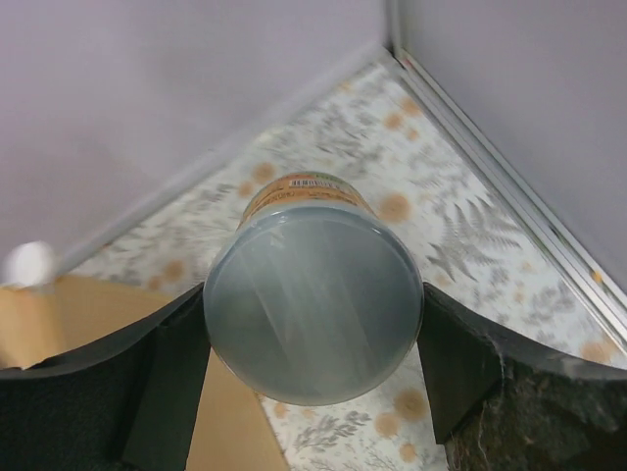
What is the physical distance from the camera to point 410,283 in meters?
0.123

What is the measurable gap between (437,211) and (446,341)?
457 mm

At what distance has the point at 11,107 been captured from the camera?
0.417 m

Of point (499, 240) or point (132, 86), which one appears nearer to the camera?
point (132, 86)

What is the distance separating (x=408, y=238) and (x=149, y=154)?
16.14 inches

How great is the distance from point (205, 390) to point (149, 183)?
375mm

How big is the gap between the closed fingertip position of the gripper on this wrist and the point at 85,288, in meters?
0.268

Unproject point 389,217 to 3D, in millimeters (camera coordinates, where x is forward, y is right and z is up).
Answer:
(555, 105, 33)

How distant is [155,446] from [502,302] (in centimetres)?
48.5

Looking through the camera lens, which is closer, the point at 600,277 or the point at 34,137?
the point at 34,137

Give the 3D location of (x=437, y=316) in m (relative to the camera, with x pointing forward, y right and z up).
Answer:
(0.115, 0.036, -0.023)

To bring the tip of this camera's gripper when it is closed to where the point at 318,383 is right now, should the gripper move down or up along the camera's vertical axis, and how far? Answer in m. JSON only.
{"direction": "down", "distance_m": 0.031}

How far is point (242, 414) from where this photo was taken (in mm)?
471

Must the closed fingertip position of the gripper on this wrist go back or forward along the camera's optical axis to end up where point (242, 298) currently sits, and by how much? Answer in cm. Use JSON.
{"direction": "back", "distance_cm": 2.7}

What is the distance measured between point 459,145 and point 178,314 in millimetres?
537

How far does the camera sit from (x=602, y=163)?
14.75 inches

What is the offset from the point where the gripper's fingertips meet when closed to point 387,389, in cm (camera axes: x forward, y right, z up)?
(34.6, 9.2, -17.5)

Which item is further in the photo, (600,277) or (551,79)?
(600,277)

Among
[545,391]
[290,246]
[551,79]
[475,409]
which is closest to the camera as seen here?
[545,391]

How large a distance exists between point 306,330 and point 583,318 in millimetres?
472

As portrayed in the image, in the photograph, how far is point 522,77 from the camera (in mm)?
403

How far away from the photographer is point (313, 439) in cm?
50.3

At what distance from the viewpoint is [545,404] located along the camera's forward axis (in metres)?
0.061

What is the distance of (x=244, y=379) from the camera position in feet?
0.438

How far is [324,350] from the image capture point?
12.7 cm

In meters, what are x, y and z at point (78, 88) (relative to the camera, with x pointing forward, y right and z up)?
(0.438, -0.275, 0.174)

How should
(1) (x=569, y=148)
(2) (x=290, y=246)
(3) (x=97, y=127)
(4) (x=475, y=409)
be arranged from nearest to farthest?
(4) (x=475, y=409)
(2) (x=290, y=246)
(1) (x=569, y=148)
(3) (x=97, y=127)
